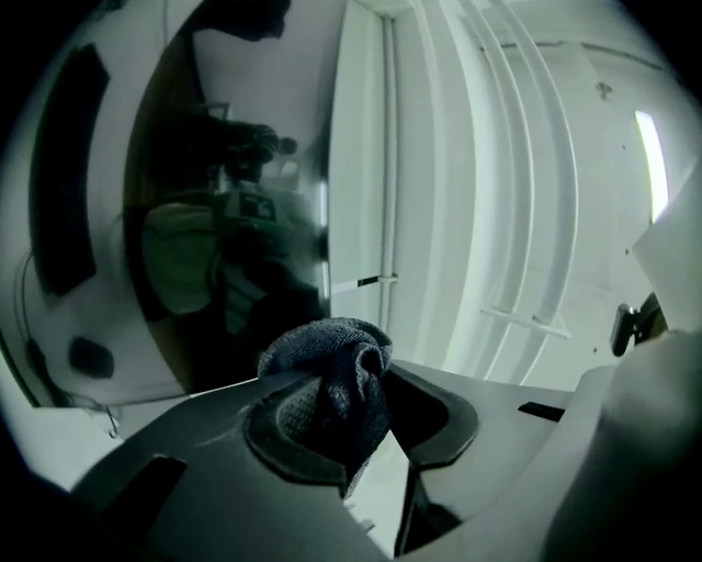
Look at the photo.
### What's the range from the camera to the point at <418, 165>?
Looks like 60.0 centimeters.

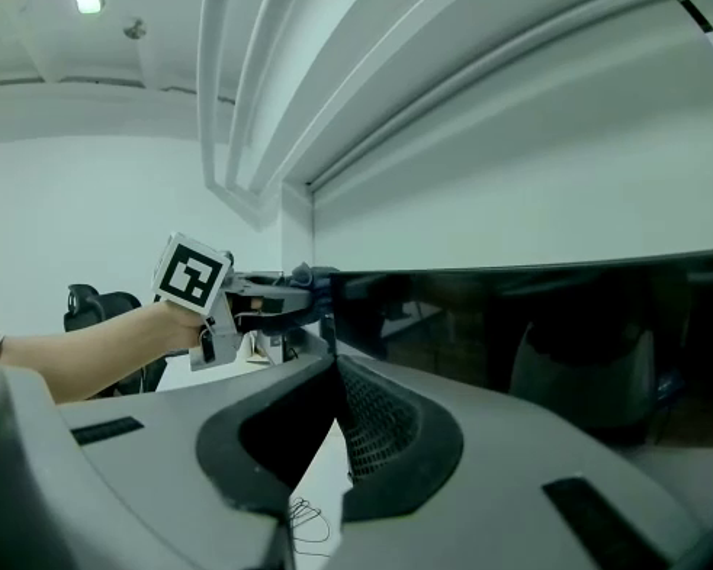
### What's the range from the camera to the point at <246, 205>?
Looks like 192.3 centimeters.

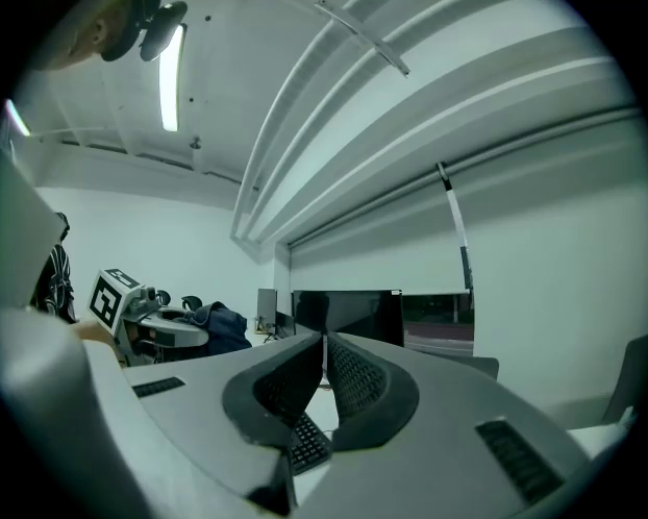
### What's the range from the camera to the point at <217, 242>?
Looks like 227.3 centimeters.

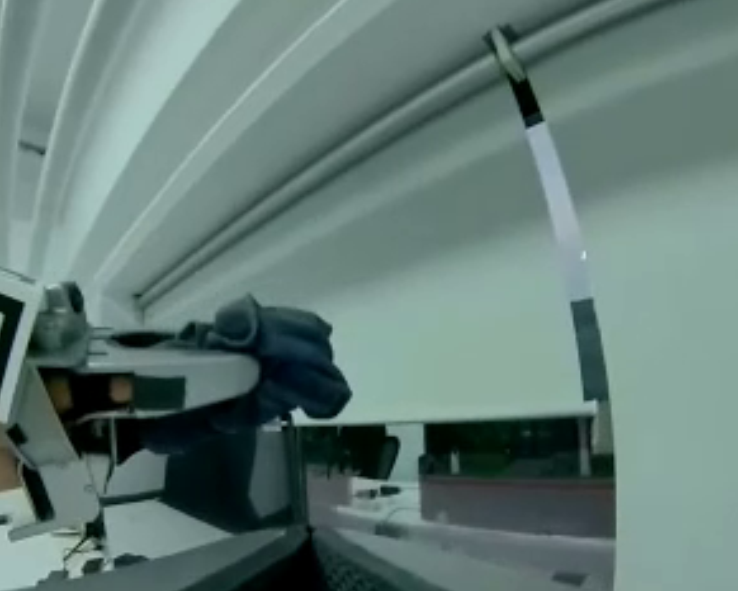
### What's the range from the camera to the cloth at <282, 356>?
Looks like 23.3 centimeters.

